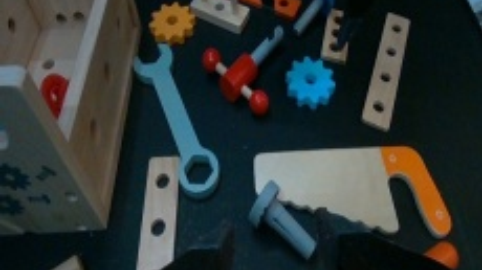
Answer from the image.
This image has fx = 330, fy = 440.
width of the blue gear seen at (311,84) in scene (inches): 2.0
